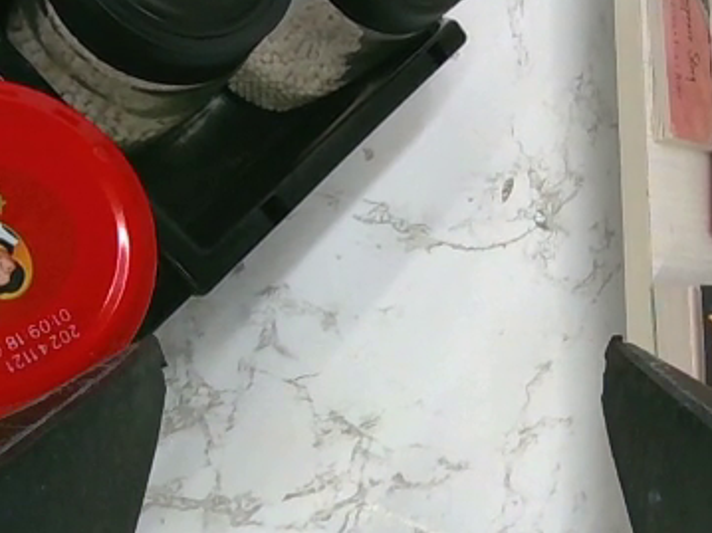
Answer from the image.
1. I'd like to know which is nearer the camera: point (x=98, y=351) or point (x=393, y=403).
Point (x=98, y=351)
2. how far point (x=340, y=246) from point (x=609, y=409)
Approximately 8.2 in
3. What's the depth to point (x=213, y=62)?
Approximately 7.8 in
4. What is the depth value of point (x=340, y=246)?
Approximately 13.4 in
5. closer to camera: point (x=609, y=409) or point (x=490, y=125)?
Point (x=609, y=409)
6. Tell me the distance from the camera to point (x=127, y=143).
Approximately 10.3 in
7. I'd like to know the distance between point (x=127, y=143) and point (x=490, y=125).
Approximately 7.6 in
8. How far is it from point (x=98, y=351) over to point (x=213, y=62)?
Approximately 3.2 in
